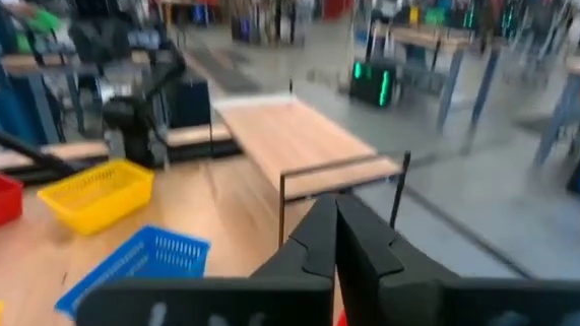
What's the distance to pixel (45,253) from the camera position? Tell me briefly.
0.51 meters from the camera.
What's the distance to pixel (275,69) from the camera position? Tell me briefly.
4.34 meters from the camera.
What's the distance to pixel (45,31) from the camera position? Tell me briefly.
0.49 meters from the camera.
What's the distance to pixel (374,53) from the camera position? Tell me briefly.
3.67 meters from the camera.
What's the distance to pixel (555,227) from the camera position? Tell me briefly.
1.93 meters from the camera.
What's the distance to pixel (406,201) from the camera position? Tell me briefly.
2.10 meters from the camera.
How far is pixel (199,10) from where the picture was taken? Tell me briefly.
I'd say 4.45 meters.
